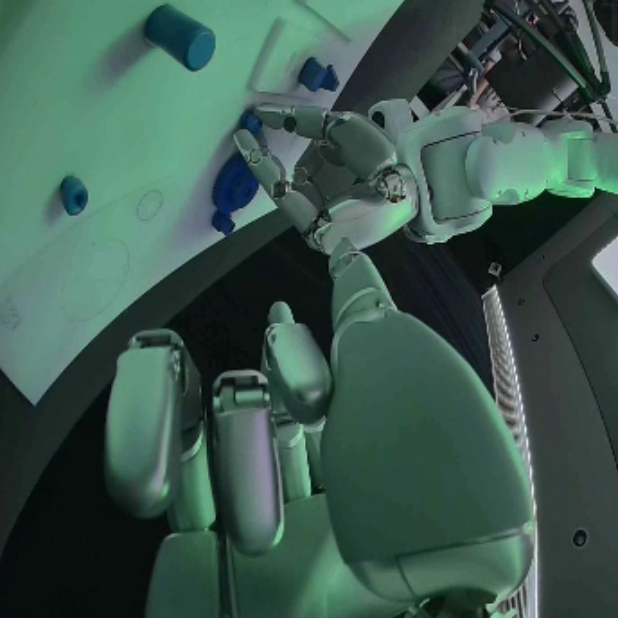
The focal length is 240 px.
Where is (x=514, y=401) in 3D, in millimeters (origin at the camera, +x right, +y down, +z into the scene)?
(1628, 553, 1409)

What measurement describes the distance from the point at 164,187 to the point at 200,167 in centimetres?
3.6

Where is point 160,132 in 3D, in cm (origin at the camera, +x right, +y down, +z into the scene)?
(-10.1, -9.6, 13.6)

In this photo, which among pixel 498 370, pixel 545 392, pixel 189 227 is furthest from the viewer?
pixel 498 370

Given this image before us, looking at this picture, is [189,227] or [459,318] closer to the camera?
[189,227]

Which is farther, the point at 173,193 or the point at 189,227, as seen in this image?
the point at 189,227

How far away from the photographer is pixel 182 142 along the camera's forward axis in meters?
0.16

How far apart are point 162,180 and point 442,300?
1.81m

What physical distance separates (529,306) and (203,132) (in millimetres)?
2746

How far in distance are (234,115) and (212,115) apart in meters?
0.02

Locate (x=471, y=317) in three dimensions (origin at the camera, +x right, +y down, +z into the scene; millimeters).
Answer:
(1498, 24, 1924)

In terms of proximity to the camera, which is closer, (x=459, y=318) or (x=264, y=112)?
(x=264, y=112)

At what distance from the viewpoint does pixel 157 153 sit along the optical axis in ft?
0.48

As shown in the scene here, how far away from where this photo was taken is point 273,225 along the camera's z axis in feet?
1.48

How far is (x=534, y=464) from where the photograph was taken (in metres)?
0.99

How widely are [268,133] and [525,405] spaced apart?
211.4cm

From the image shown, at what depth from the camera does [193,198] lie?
0.21 meters

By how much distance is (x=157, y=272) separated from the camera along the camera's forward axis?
0.753ft

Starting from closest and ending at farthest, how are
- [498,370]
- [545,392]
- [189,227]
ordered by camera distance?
[189,227] → [545,392] → [498,370]

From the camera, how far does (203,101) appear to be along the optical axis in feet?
0.49

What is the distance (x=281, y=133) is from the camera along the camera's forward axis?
0.26 m

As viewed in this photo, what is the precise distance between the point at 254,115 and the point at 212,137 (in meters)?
0.04

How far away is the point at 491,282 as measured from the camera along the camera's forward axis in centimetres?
242.5
